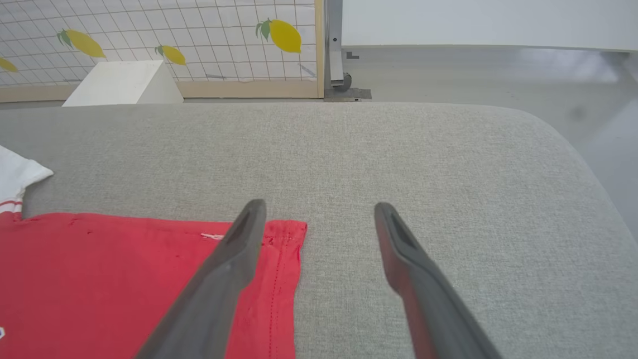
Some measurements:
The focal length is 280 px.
checking depth order, point (109, 323) or point (578, 73) nearer the camera?
Answer: point (109, 323)
Along the viewing direction, how far away is point (543, 151)? Round it.
Answer: about 31 centimetres
From point (543, 151), how far is point (109, 323)? Round it.
Answer: about 45 centimetres
Find the depth of point (575, 296). Round it.
Answer: about 21 centimetres
